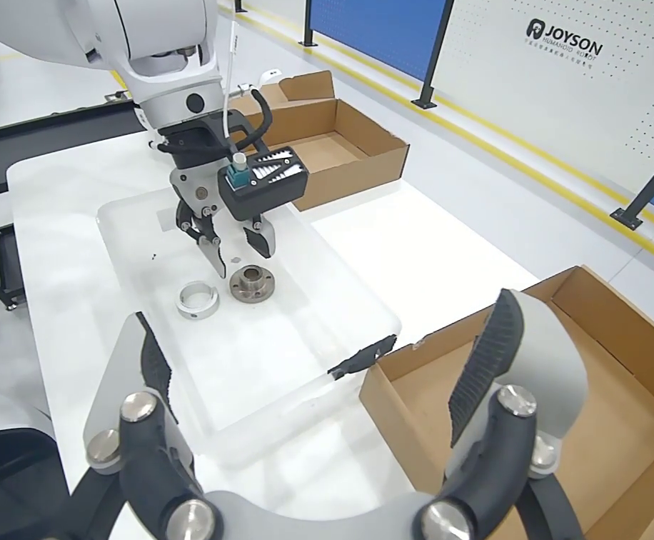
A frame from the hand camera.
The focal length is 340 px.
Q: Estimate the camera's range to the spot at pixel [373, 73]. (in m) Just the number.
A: 2.607
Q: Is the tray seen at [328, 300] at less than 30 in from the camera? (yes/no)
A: Yes.
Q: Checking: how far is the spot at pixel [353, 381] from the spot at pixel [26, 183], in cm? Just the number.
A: 62.8
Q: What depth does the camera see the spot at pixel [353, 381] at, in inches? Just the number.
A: 13.8
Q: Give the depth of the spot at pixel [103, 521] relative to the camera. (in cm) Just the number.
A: 7.1
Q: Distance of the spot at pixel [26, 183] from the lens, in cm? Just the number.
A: 56.3
